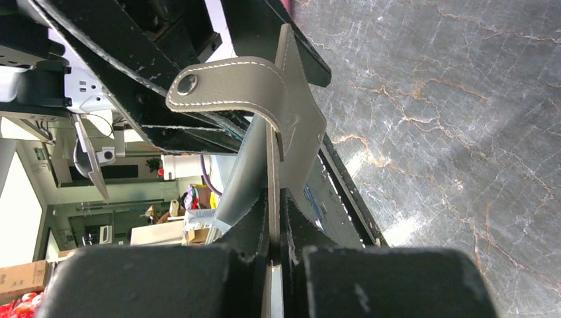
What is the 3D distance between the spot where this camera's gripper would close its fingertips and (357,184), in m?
0.240

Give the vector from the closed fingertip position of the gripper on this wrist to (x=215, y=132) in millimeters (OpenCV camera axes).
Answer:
(-36, -33, 16)

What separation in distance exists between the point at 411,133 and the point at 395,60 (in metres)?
0.082

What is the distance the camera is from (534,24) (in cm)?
20.1

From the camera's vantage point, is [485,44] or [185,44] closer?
[185,44]

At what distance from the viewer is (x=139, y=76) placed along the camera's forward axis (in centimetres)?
12.0

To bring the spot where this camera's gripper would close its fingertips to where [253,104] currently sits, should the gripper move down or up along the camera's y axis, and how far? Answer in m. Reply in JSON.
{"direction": "up", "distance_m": 0.036}

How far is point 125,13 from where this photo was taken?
0.370ft

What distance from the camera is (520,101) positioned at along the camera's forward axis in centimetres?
20.8

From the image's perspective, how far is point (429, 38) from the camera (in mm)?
272

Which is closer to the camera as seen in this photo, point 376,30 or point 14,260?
point 376,30

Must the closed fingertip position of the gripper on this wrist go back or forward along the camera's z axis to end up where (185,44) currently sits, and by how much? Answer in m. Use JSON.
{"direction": "forward", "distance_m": 0.021}

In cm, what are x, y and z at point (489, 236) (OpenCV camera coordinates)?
(17.0, 6.1, 22.8)

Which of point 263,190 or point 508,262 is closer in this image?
point 263,190

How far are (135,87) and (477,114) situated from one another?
0.255 meters

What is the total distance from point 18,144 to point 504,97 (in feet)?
19.832

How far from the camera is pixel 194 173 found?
3.392 ft

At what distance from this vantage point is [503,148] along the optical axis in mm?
219

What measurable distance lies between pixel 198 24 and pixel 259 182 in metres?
0.116

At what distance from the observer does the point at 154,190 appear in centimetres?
533.1

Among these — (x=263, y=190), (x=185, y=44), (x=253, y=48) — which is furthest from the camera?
(x=253, y=48)

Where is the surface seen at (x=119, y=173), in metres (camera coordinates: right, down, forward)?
(-2.913, 0.249, 5.183)

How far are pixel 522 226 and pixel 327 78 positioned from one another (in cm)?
18.2

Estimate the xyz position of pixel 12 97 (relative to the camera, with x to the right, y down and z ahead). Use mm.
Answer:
(-354, -83, 377)

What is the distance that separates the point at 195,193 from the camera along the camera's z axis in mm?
3724

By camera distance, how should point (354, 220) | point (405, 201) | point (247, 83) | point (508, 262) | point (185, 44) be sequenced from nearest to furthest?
1. point (247, 83)
2. point (185, 44)
3. point (508, 262)
4. point (405, 201)
5. point (354, 220)

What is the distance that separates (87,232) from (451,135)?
19.613 ft
